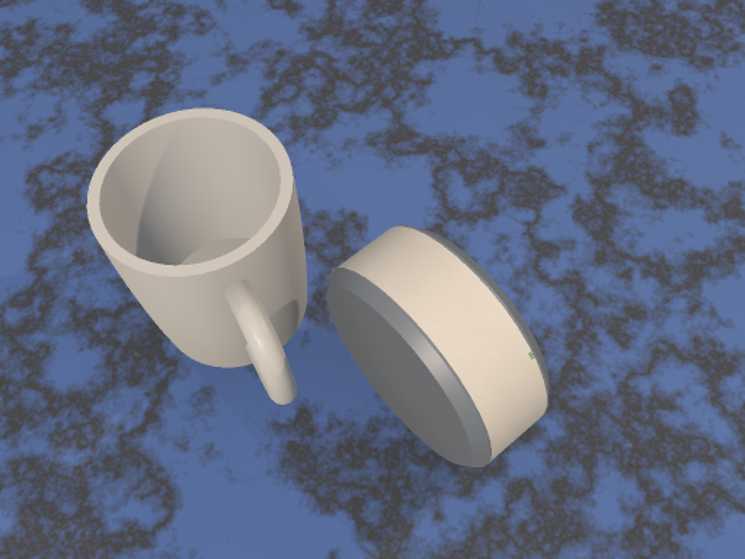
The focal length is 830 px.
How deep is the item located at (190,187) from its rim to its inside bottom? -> Roughly 0.074 m.
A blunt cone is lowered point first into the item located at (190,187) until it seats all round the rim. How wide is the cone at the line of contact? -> Roughly 0.062 m.
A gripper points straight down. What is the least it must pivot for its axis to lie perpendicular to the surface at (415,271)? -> Roughly 12°.
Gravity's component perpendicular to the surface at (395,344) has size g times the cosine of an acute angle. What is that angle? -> Roughly 90°.
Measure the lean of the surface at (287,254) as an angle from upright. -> Roughly 1°.
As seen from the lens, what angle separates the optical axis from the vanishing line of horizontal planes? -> Roughly 60°.
